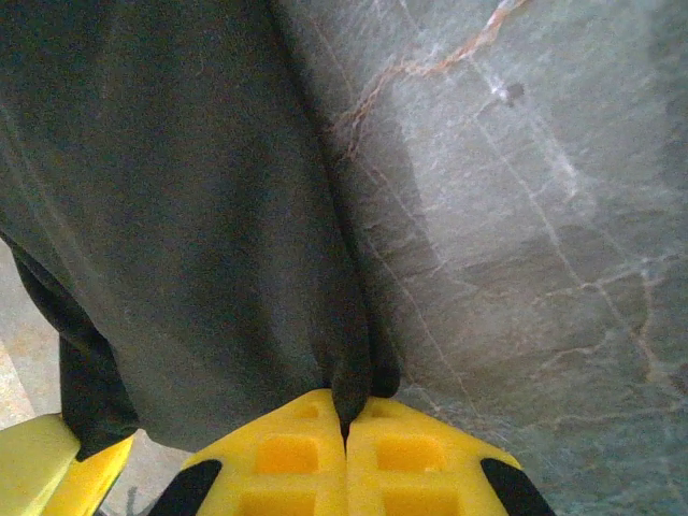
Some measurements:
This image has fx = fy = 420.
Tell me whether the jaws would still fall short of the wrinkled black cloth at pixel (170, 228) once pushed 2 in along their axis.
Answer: no
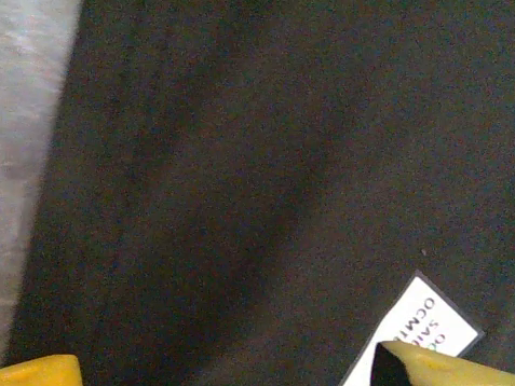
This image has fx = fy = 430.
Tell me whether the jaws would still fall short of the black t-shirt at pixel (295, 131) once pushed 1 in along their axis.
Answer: yes
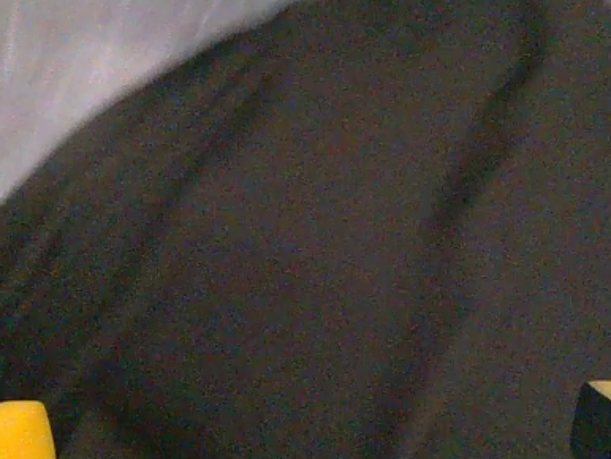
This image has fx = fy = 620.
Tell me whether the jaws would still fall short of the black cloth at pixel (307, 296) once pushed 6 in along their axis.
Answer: no
